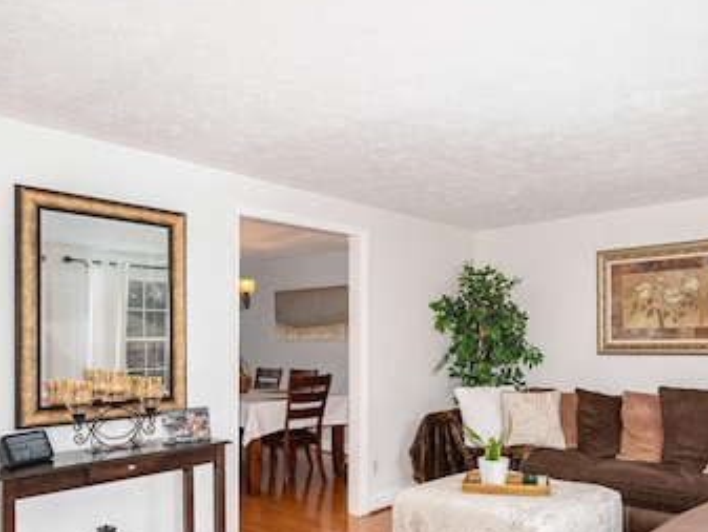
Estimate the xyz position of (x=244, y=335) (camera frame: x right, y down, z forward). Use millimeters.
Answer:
(-1494, 1012, 8797)

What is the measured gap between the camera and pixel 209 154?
3.54 metres

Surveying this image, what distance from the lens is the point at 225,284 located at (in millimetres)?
3783

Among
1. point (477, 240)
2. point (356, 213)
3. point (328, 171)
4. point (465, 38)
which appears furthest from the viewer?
point (477, 240)

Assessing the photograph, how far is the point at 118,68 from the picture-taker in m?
2.48

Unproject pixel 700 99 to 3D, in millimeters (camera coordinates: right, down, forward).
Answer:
(1494, -710, 2519)

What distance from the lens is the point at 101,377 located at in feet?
10.2

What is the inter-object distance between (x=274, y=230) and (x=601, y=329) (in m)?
3.13

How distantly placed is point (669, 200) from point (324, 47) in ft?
10.8

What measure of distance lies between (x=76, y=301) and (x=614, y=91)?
2.68 m

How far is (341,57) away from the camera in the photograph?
2.30 meters

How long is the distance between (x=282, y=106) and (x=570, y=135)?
1.42m

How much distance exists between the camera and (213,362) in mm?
3673

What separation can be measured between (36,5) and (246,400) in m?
4.09

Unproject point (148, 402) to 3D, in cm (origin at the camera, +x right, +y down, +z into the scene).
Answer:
(-105, 72, 327)

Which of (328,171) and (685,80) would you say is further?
(328,171)

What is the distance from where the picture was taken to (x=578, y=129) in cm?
294

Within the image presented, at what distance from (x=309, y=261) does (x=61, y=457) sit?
5.01m

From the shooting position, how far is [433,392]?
5.16 m

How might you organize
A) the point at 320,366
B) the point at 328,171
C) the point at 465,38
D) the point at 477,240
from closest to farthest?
the point at 465,38, the point at 328,171, the point at 477,240, the point at 320,366

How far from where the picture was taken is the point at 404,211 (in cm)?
491

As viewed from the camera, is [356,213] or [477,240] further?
[477,240]

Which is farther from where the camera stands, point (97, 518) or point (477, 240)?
point (477, 240)
